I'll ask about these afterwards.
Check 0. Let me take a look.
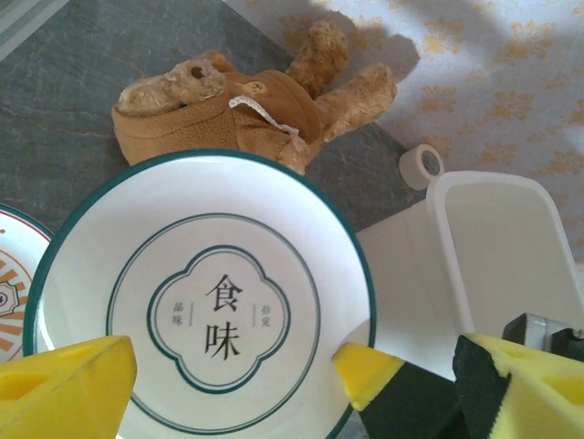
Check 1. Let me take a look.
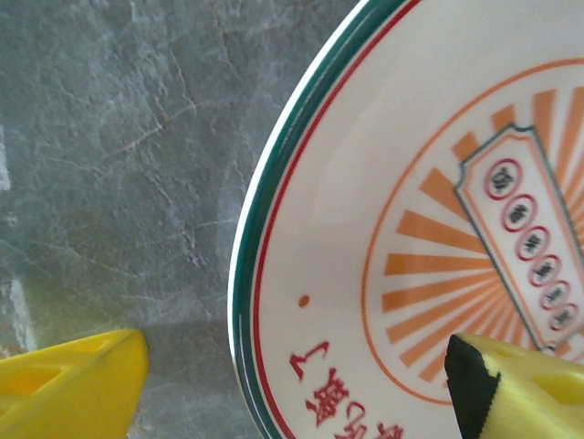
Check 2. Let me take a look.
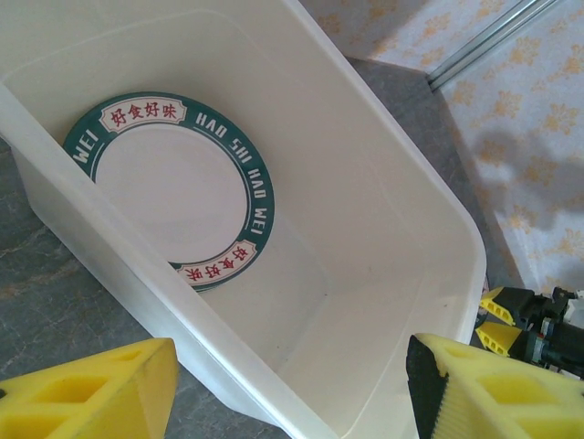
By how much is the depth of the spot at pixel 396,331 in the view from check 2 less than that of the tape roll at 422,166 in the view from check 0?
0.263 m.

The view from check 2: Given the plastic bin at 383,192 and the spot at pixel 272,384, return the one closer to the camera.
The spot at pixel 272,384.

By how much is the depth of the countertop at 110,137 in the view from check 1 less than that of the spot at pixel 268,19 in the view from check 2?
0.214 m.

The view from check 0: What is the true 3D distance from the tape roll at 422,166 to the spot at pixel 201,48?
0.360 m.

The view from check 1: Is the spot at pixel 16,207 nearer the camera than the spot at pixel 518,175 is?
Yes.

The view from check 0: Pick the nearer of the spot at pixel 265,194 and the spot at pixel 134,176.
The spot at pixel 134,176.

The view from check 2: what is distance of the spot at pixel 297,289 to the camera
0.399 m.

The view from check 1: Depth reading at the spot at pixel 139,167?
0.077 m.

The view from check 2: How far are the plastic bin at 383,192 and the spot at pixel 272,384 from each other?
0.212 m.

